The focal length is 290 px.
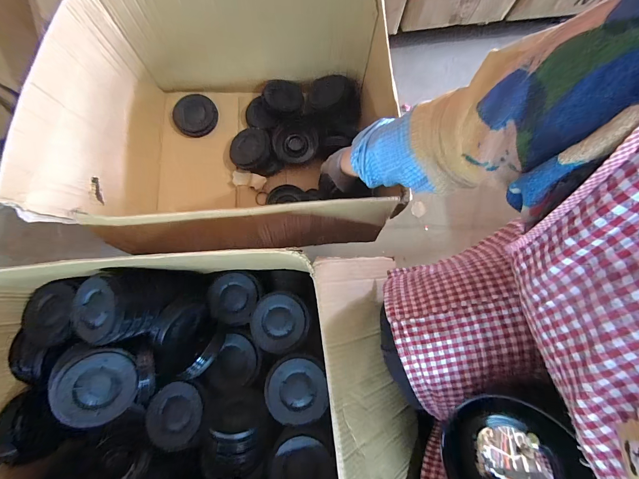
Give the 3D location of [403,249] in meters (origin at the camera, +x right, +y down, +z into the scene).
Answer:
(0.340, 0.042, 1.187)

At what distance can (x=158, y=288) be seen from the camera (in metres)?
0.58

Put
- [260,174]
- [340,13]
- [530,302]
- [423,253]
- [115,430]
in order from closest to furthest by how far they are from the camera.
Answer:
[530,302]
[115,430]
[340,13]
[260,174]
[423,253]

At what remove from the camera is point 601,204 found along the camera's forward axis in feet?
0.59

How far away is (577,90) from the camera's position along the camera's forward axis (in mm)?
183

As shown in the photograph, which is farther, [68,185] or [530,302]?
[68,185]

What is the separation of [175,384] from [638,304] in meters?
0.68

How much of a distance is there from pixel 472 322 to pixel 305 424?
37.2 cm

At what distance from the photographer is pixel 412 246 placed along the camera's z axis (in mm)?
1184

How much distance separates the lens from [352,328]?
463 mm

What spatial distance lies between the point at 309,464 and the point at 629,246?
1.747ft

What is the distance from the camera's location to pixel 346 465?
0.40 m

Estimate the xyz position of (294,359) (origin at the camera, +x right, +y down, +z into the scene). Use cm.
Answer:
(-4.9, 23.0, 56.2)

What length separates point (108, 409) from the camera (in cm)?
50.1

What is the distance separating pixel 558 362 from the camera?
0.749ft

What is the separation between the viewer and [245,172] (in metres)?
0.83

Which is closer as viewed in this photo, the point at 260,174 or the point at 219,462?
the point at 219,462

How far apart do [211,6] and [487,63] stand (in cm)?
62.4

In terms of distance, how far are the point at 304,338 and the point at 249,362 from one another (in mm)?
129

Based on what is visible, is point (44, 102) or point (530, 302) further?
point (44, 102)

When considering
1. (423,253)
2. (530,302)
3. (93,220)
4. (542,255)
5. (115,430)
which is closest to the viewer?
(542,255)

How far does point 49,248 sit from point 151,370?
101.1 cm

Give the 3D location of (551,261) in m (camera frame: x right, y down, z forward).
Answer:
(0.172, 0.016, 0.218)
